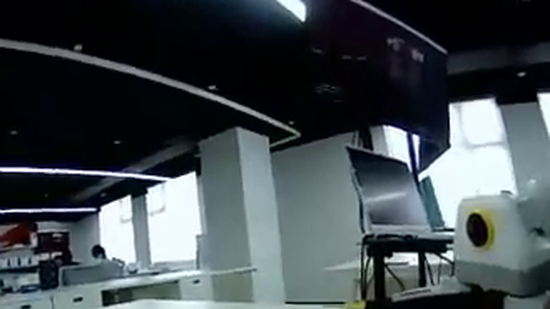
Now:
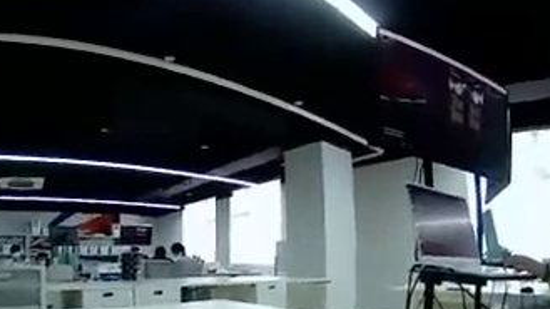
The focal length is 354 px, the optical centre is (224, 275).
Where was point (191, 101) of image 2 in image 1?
[101, 94]
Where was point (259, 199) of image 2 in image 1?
[175, 194]
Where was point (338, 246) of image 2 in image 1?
[261, 233]
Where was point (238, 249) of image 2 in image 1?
[157, 247]
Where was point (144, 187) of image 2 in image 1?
[59, 192]
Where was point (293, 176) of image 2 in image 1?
[209, 166]
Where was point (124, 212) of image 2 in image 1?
[41, 220]
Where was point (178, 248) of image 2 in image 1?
[98, 250]
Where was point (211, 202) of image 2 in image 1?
[126, 202]
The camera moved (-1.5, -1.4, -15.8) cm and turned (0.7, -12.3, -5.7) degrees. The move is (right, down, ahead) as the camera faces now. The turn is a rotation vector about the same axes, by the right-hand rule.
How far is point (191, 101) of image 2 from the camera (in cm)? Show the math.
In image 1: (101, 94)
Lens distortion: too large to triangulate
Depth by eye ≈ 356.1 cm
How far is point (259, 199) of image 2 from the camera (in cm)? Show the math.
In image 1: (175, 194)
Lens distortion: small
With the camera's turn undone = (175, 194) rotated by (-0.7, 12.3, 5.7) degrees = (259, 198)
Shift in y = 198 - 199 = -1 px, too small to triangulate
Depth by eye ≈ 587.2 cm
